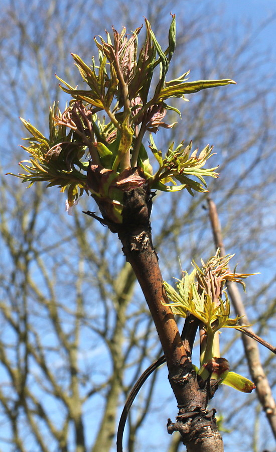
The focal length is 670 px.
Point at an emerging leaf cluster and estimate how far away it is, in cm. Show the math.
Location: (122, 121)
Edge pixels: (30, 183), (186, 72)
Apparent span = sqrt((186 - 30)^2 + (183 - 72)^2) = 191 px
Actual span ≈ 8.1 cm
Distance from the camera = focal length * actual span / apparent span = 670 * 8.1 / 191 = 28.4 cm
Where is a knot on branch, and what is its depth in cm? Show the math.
Location: (194, 425)
Edge pixels: (166, 425), (216, 424)
Apparent span = sqrt((216 - 166)^2 + (425 - 424)^2) = 50 px
Actual span ≈ 1.9 cm
Distance from the camera = focal length * actual span / apparent span = 670 * 1.9 / 50 = 25.5 cm
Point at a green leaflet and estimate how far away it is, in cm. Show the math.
Location: (190, 88)
Edge pixels: (159, 94), (234, 81)
Apparent span = sqrt((234 - 159)^2 + (94 - 81)^2) = 76 px
Actual span ≈ 3.2 cm
Distance from the camera = focal length * actual span / apparent span = 670 * 3.2 / 76 = 28.2 cm
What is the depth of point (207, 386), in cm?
26.9
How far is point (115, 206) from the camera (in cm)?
26.8
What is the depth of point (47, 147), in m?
0.29
